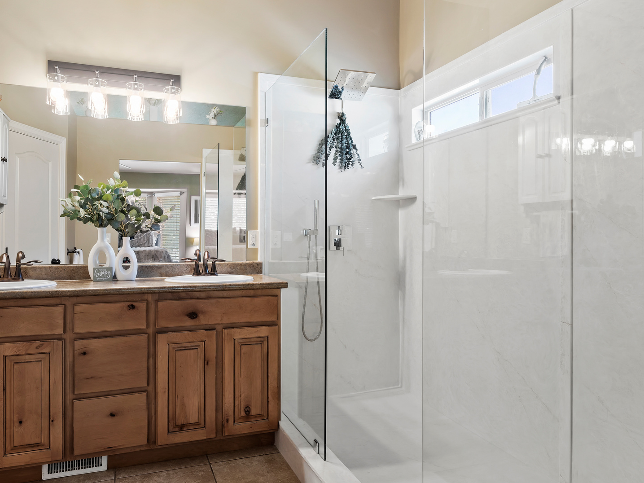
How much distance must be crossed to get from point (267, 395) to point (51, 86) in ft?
6.63

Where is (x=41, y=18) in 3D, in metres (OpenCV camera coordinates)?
(-1.53, -1.21, 2.40)

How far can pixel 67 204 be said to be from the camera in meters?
2.38

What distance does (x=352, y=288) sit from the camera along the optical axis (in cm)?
309

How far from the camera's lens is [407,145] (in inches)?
125

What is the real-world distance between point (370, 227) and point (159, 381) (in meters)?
1.65

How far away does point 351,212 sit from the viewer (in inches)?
122

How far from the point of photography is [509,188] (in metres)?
1.26

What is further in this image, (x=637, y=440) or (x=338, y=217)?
(x=338, y=217)

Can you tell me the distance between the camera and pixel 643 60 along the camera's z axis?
103cm

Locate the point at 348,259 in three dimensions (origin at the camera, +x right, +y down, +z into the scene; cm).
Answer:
(17, 11, 308)

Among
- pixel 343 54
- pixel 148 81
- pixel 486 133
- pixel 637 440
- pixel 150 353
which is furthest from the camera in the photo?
pixel 343 54

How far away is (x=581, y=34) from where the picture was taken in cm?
114

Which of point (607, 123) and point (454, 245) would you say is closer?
point (607, 123)

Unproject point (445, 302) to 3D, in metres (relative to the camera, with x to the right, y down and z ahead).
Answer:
(0.39, 0.19, 1.49)

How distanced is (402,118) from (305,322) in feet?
5.38

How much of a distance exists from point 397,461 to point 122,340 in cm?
135

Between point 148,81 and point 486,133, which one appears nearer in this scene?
point 486,133

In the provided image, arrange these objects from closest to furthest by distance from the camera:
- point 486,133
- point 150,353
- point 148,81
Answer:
point 486,133 < point 150,353 < point 148,81

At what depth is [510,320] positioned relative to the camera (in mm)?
1277

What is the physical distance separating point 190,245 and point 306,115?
3.40 feet

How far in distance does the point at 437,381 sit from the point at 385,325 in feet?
5.11

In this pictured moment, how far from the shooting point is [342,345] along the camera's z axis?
2967 mm
